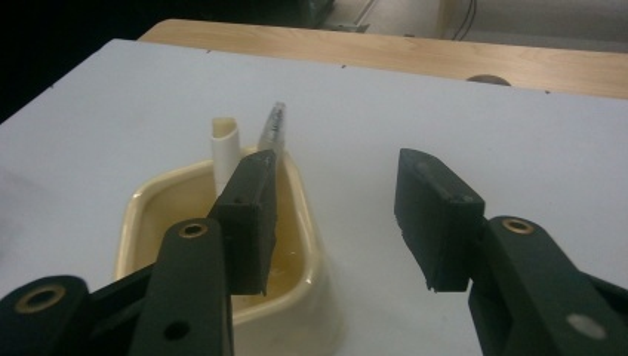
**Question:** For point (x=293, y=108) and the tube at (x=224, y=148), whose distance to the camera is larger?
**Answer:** point (x=293, y=108)

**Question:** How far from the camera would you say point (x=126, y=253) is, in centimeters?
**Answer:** 13.5 cm

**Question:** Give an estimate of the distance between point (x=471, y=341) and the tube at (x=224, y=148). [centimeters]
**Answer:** 17.8 cm

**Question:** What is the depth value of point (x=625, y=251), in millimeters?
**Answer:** 204 mm

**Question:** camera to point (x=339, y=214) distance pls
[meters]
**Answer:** 0.253 m

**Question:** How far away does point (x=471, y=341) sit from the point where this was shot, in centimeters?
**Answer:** 18.8 cm

